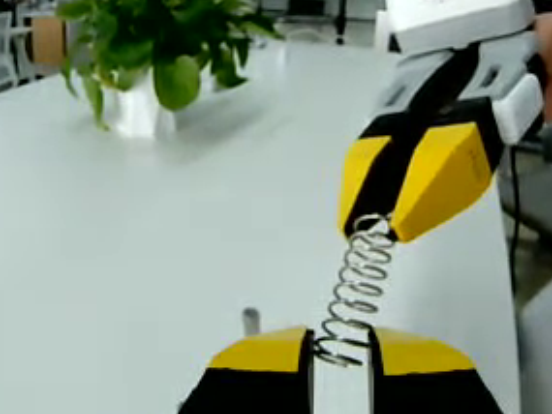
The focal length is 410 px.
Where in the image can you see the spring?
(359, 283)

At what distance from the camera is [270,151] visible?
637 mm

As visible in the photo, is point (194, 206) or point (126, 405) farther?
point (194, 206)

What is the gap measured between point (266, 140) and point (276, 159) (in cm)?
7.7

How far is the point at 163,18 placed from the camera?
537 mm

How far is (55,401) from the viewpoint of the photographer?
24.4cm

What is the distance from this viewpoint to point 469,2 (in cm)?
17.1

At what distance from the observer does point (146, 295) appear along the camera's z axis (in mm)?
352

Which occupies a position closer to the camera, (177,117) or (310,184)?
(310,184)

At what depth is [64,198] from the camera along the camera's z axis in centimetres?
48.4

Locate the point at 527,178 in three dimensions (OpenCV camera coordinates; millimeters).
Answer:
(901, -81, 1277)

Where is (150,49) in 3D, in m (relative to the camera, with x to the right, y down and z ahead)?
(-0.185, -0.217, 0.535)

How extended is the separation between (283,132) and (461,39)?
53.3 cm

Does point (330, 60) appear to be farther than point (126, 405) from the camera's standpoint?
Yes

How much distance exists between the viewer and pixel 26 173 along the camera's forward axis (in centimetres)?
53.8

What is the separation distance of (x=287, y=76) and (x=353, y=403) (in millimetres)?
958

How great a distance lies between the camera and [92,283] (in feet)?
1.172

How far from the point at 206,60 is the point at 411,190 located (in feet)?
1.898
